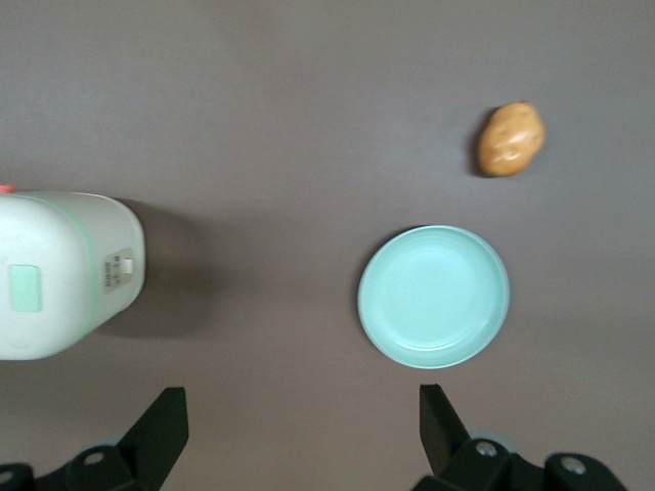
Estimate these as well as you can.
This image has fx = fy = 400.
pixel (117, 129) distance to camera = 51.0 centimetres
camera-to-pixel (167, 338) distance = 55.7 centimetres
estimated depth of pixel (533, 136) = 46.4 centimetres
pixel (533, 136) / pixel (477, 354) distance = 30.3 centimetres
lens-to-pixel (310, 169) distance = 52.0 centimetres
